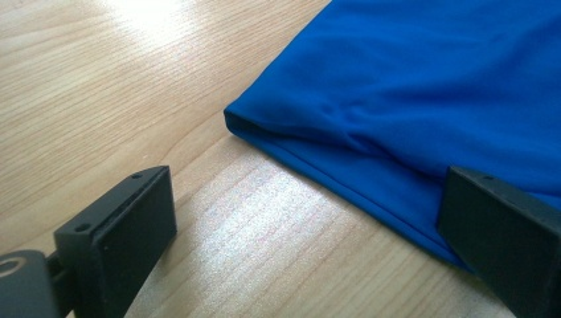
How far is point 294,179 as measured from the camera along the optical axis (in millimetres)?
108

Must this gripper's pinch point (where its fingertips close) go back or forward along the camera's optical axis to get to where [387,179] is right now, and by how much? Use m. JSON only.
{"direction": "back", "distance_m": 0.019}

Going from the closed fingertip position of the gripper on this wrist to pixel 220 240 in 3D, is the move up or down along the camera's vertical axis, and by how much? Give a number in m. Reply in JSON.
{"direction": "down", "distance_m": 0.020}

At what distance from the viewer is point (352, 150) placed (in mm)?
99

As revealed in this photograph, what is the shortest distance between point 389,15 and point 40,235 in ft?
0.573

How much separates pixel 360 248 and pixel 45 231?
0.108 meters

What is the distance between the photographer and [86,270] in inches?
2.19

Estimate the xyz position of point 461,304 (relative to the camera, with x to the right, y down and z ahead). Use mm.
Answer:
(56, 45, 88)

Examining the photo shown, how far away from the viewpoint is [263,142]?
0.348 feet

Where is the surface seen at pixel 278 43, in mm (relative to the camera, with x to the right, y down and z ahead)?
(-1, -57, 141)

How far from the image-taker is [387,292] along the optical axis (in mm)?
90

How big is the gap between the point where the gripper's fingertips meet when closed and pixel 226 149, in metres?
0.033

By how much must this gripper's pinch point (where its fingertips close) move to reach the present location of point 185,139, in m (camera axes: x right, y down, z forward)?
(-0.048, -0.015, 0.002)

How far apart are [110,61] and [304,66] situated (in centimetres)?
9.4

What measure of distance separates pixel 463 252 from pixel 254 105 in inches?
3.04

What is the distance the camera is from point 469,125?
103mm

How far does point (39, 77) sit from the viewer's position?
131 millimetres

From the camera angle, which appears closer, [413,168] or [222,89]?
[413,168]

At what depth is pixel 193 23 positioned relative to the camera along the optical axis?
14.8cm

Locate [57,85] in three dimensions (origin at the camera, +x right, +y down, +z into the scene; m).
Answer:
(-0.101, -0.033, 0.129)

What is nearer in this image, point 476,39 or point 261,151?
point 261,151

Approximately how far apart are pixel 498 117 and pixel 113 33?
0.582 feet

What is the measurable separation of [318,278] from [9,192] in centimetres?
11.6

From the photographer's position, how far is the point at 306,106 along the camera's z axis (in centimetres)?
10.1

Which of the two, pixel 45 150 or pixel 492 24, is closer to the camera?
pixel 45 150
